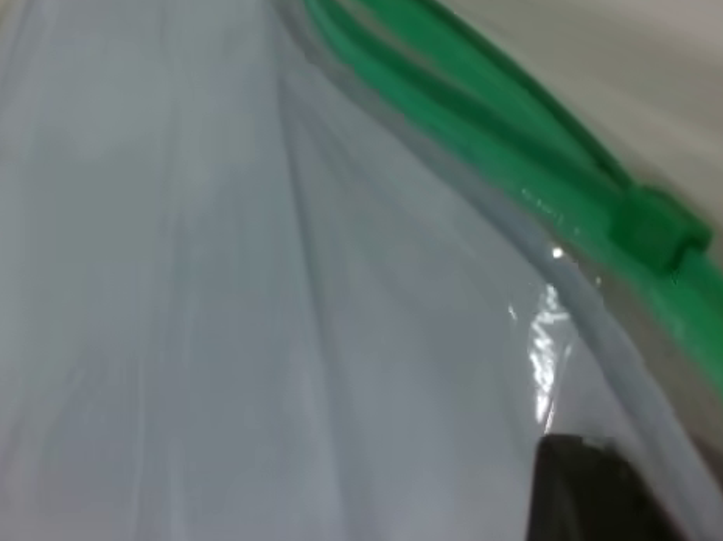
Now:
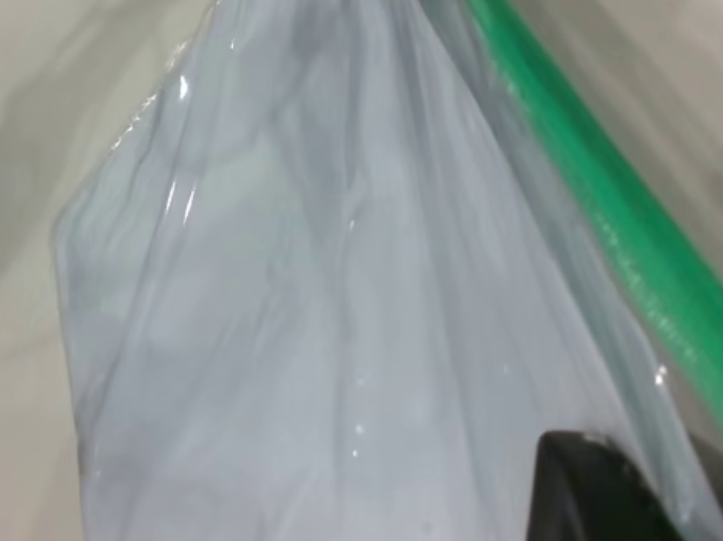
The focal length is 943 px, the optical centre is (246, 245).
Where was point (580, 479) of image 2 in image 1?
on the gripper
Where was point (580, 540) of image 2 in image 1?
on the gripper
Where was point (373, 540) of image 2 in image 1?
out of view
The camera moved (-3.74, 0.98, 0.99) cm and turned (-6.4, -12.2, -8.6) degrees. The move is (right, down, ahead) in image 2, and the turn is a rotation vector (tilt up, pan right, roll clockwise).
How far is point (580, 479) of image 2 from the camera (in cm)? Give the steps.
Match in image 1: it moves with the camera, so can't triangulate
Depth ≈ 11.0 cm
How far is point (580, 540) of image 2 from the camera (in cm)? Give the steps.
Match in image 1: it moves with the camera, so can't triangulate
Depth ≈ 9.7 cm
